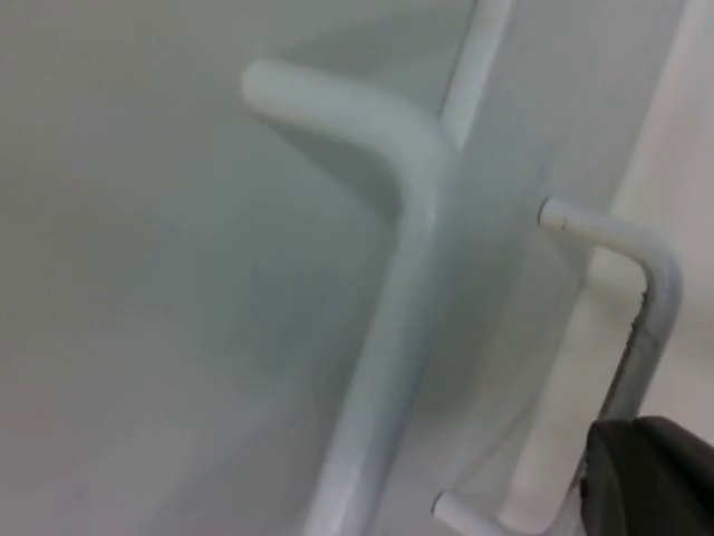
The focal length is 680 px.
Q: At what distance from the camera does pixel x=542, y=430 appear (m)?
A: 0.189
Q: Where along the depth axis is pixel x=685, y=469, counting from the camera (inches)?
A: 3.8
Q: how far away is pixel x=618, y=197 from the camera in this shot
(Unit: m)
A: 0.180
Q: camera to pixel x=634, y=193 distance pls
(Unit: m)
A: 0.179
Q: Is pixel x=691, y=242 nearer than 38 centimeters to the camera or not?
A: yes
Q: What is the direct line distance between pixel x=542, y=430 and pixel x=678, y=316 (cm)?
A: 4.7
